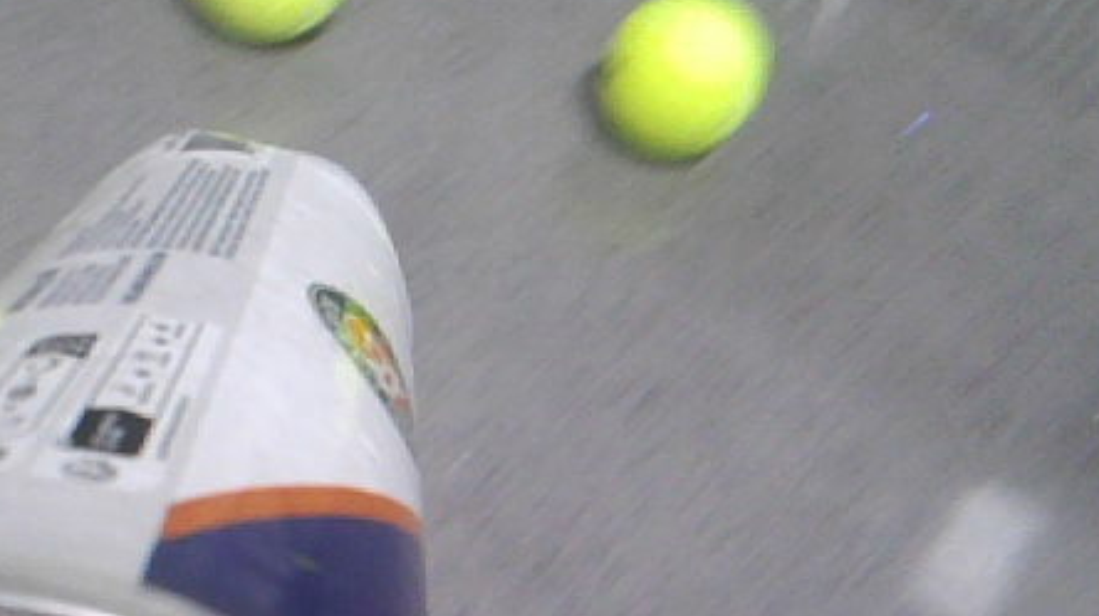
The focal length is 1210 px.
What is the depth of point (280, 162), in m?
0.198
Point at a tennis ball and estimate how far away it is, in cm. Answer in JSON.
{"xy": [686, 68], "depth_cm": 49.6}
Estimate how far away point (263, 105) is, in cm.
49.8
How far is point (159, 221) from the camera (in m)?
0.165
